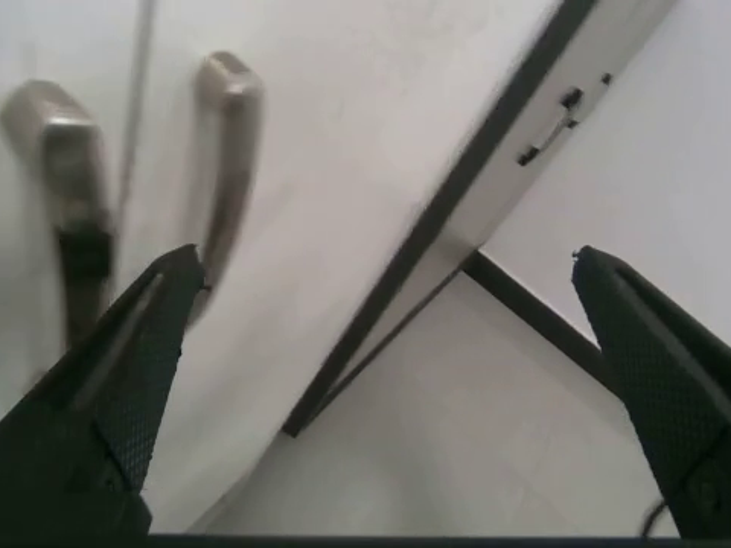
Prompt: Depth to the spot at (25,198), please. Give it in cm. Digits only.
Response: 12.5

Prompt: Which lies at the greater depth: the spot at (181,146) or the spot at (6,122)?
Response: spot at (181,146)

Prompt: What's the range from the camera to the spot at (297,66)? Give it in cm. Digits only.
Response: 20.7

Prompt: Of the spot at (28,219) and the spot at (209,186), which is a longer way from the camera?
Response: spot at (209,186)

Prompt: Between the spot at (28,219) and the spot at (209,186), what's the distance? Give it in cm. Digits only.
Response: 7.7

